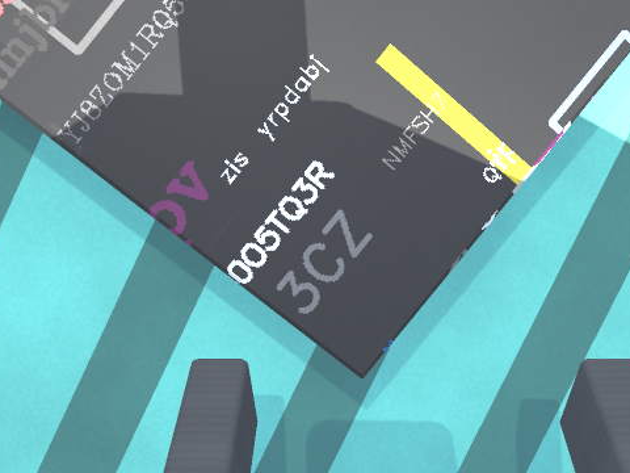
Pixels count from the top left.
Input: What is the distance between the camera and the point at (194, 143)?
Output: around 3.6 in
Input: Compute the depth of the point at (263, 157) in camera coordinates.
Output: around 3.7 in
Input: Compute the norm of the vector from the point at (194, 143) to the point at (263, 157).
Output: around 0.4 in
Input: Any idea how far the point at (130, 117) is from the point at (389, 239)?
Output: around 1.7 in
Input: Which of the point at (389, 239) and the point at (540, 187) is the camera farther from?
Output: the point at (540, 187)
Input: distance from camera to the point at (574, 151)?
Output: around 5.5 in
